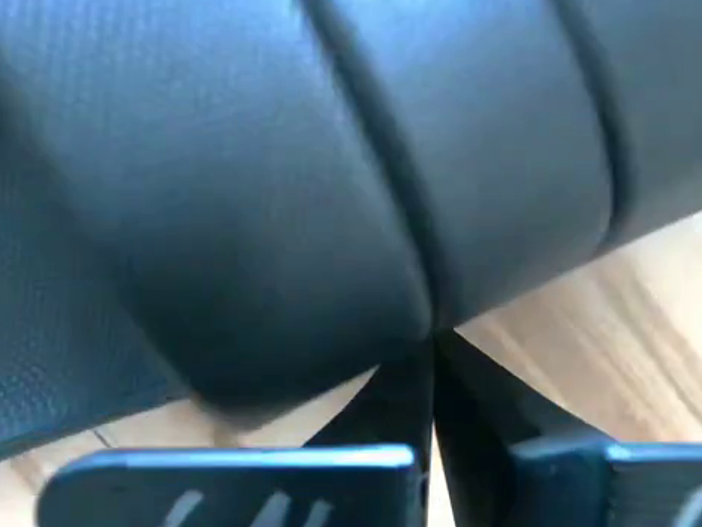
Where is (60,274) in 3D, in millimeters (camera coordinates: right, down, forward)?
(-66, 3, 114)

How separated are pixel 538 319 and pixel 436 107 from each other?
0.07 meters

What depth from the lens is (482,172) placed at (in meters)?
0.08

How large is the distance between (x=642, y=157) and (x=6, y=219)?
13.4 centimetres

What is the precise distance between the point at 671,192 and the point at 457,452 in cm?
6.2

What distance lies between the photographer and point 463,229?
0.08 m

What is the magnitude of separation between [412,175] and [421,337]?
0.03m

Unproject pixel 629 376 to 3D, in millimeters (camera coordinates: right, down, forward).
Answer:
(67, 27, 111)

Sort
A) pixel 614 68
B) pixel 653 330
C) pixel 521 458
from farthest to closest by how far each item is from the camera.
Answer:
pixel 653 330, pixel 614 68, pixel 521 458

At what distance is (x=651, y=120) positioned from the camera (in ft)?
0.26

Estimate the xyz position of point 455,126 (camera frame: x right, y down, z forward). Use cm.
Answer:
(1.6, -2.1, 7.3)

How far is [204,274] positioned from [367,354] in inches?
1.22

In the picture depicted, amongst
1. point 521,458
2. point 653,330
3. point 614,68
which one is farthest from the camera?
point 653,330

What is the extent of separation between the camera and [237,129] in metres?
0.07

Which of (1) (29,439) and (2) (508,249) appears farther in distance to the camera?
(1) (29,439)

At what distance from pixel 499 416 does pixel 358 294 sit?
29 millimetres

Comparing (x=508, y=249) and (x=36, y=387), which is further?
(x=36, y=387)

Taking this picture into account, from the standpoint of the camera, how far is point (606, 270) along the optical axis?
11.3cm

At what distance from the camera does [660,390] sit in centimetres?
11.1

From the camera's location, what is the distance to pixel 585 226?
0.08 metres

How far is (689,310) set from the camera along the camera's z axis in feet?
0.36

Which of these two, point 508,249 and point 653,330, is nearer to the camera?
point 508,249

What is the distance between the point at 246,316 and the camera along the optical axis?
7.9cm
